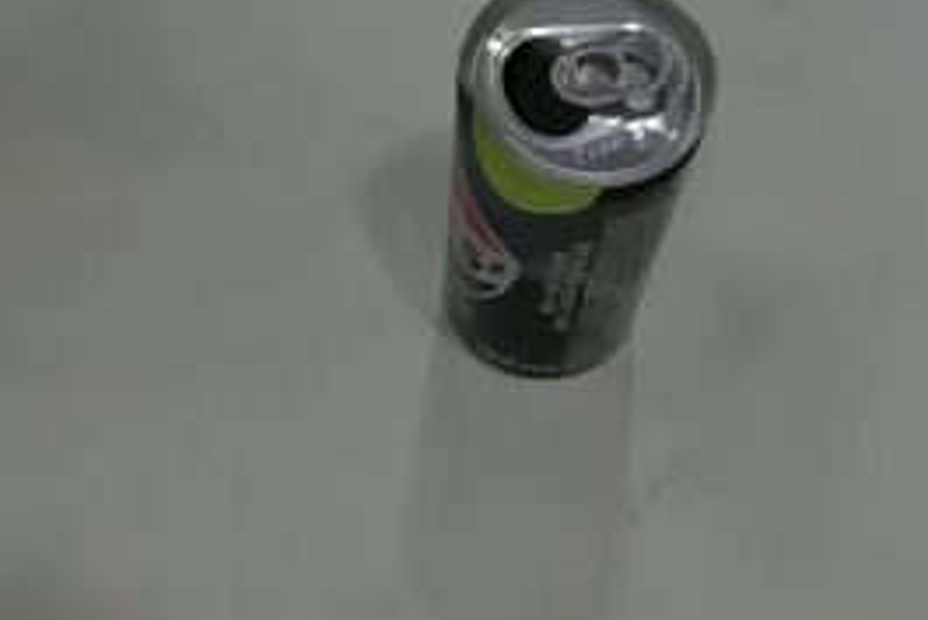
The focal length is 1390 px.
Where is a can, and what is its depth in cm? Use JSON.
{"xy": [576, 127], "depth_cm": 26.8}
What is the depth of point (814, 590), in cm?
34.5
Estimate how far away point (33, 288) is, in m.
0.350
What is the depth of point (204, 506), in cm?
33.4
